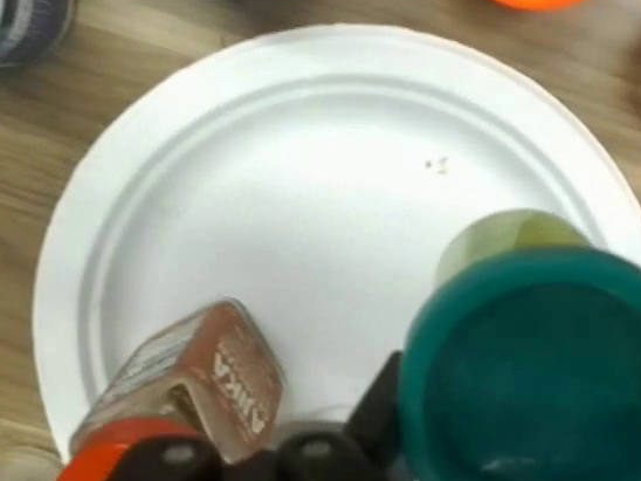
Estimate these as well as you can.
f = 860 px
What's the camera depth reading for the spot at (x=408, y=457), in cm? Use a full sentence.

The depth of the spot at (x=408, y=457) is 14.7 centimetres.

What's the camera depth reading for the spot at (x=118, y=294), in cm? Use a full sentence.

The depth of the spot at (x=118, y=294) is 31.0 centimetres.

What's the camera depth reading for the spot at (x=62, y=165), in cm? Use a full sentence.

The depth of the spot at (x=62, y=165) is 31.0 centimetres.

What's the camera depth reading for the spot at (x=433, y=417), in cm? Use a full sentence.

The depth of the spot at (x=433, y=417) is 15.1 centimetres.

